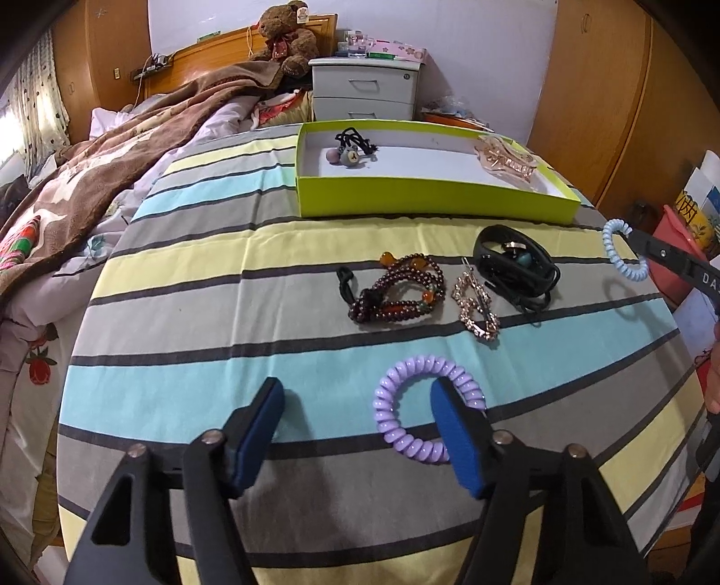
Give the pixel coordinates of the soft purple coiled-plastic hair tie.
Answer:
(422,402)

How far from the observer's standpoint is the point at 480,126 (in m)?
0.976

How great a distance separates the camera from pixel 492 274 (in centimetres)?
16.6

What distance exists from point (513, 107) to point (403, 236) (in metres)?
1.475

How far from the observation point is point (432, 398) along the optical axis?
0.378 ft

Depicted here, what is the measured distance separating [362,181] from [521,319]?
0.139 metres

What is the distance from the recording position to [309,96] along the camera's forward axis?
0.846 meters

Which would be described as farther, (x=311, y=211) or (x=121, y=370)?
(x=311, y=211)

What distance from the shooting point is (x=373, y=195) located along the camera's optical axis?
184 mm

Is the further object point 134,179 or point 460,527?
point 134,179

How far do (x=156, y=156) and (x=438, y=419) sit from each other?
710mm

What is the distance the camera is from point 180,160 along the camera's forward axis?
0.953ft

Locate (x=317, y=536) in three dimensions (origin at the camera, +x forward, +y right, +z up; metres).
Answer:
(0.084, -0.016, -0.092)

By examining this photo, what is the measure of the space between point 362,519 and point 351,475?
0.020m

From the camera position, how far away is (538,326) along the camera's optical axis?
0.149 metres

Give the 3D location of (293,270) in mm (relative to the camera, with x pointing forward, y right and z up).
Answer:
(166, -39, 24)

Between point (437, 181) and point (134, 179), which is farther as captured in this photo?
point (134, 179)

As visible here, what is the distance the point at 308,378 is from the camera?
12.7 cm
